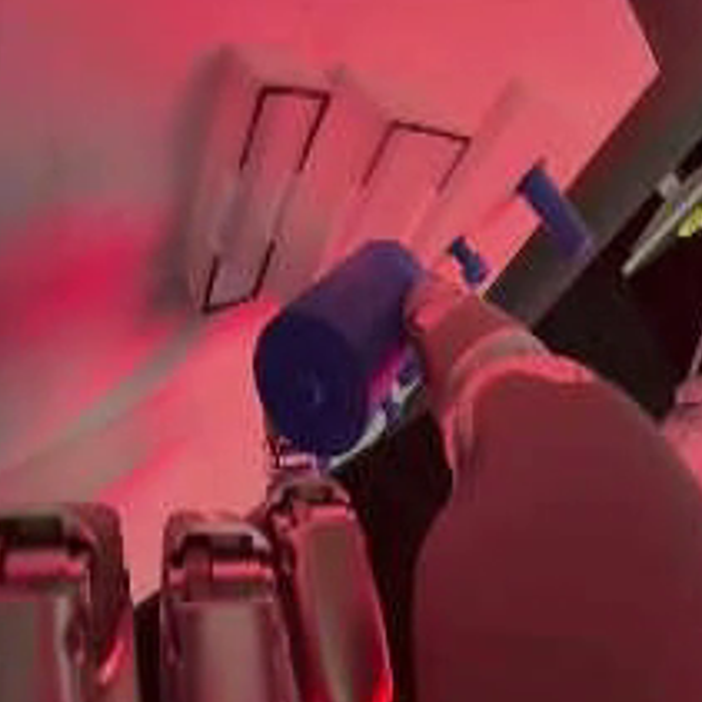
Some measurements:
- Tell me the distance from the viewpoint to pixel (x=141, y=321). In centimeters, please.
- The depth is 12.5 cm.
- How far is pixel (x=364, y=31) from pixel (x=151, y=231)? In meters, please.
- They're about 0.066 m apart.
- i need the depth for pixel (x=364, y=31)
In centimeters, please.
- It's about 10.7 cm away.
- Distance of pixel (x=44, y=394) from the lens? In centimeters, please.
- Depth: 11.2 cm.
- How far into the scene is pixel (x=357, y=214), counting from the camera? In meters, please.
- Around 0.134 m.
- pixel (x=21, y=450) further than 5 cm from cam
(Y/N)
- Y
